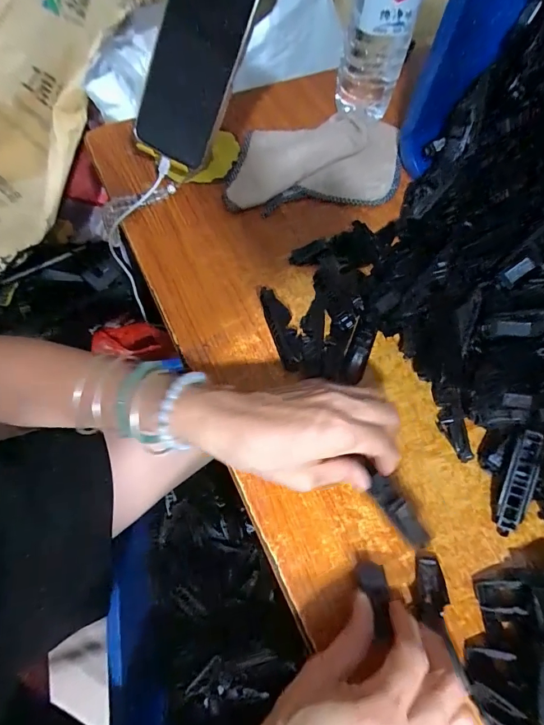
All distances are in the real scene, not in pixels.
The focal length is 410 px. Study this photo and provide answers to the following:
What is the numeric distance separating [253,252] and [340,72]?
260 mm

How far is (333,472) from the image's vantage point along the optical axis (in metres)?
0.275

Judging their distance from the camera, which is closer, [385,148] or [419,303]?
[419,303]

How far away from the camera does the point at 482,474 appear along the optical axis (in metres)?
0.328

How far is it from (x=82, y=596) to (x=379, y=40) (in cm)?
67.3

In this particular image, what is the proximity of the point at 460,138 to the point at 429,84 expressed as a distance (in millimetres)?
61

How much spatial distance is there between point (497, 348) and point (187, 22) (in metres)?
0.391

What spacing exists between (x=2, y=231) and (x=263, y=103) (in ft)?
1.559

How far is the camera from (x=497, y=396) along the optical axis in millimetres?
313

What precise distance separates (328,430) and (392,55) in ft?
1.377

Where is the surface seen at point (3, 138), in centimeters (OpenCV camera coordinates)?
(-51.7, -43.5, 77.6)

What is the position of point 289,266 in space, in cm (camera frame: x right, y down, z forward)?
(1.8, -9.4, 39.6)

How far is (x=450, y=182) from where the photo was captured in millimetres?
391

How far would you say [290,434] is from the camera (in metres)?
0.253

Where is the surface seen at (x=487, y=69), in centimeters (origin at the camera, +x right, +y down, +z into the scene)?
(21.2, -28.8, 37.9)

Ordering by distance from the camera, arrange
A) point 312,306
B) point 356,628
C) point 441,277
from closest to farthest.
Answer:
point 356,628 < point 441,277 < point 312,306

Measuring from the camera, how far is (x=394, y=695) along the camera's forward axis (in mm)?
218

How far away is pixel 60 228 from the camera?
2.478 ft

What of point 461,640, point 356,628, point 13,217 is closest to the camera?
point 356,628

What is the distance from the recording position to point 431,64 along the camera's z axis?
0.357 metres

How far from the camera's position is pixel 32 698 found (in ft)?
1.373

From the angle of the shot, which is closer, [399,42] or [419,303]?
[419,303]

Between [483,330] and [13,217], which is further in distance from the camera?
[13,217]
